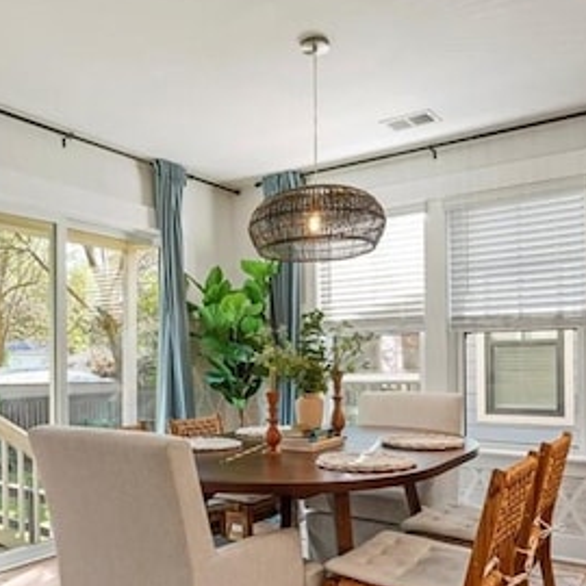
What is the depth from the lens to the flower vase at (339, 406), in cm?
302.7
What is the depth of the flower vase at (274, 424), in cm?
267.0
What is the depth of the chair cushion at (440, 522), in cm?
262.9
